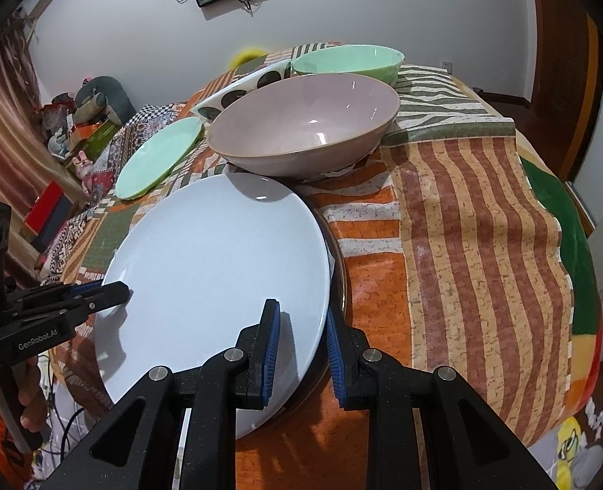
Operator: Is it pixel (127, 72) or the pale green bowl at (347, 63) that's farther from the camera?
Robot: Pixel (127, 72)
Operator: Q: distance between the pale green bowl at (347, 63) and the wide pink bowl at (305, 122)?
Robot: 17.0 cm
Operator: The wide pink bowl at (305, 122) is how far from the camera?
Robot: 22.5 cm
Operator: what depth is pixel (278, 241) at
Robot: 14.9 cm
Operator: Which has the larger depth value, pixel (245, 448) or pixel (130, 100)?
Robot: Pixel (130, 100)
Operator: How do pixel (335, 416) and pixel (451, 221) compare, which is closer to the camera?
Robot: Pixel (335, 416)
